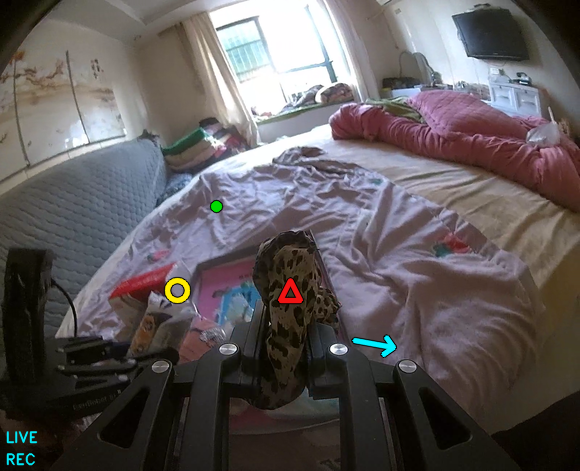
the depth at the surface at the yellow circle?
0.329 m.
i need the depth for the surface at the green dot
0.710 m.
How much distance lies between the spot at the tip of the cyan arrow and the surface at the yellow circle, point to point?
0.318 m.
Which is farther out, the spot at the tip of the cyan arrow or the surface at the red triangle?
The spot at the tip of the cyan arrow.
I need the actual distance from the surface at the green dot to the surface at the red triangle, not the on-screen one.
0.684 m.
